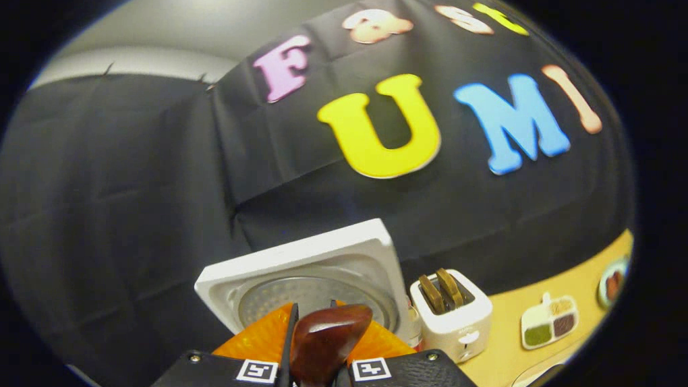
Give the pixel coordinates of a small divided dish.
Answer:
(547, 323)

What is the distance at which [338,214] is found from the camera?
656mm

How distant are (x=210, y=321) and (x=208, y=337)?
83 millimetres

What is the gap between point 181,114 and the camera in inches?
28.34

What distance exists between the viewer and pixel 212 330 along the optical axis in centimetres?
55.5

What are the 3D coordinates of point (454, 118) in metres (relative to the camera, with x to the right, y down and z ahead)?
(0.314, -0.240, 0.520)

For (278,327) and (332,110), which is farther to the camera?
(332,110)

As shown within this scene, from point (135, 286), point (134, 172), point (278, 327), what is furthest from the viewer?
point (134, 172)

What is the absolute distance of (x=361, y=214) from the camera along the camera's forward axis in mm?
631

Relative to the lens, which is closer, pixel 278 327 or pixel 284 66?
pixel 278 327

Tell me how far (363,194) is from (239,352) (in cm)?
58.0

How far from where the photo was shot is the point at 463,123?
1.677 feet

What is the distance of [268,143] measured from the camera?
72.6 cm

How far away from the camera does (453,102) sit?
51.4 cm

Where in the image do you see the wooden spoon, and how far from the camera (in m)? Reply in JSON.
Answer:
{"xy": [324, 346], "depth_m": 0.055}

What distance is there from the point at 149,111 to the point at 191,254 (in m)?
0.76

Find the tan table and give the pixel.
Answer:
[506, 363]

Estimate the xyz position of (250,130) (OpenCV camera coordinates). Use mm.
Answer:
(-351, -287, 757)

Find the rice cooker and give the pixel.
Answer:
[311,262]

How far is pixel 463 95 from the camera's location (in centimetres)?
49.9

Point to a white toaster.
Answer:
[452,319]

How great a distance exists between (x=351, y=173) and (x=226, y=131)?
1.901 feet
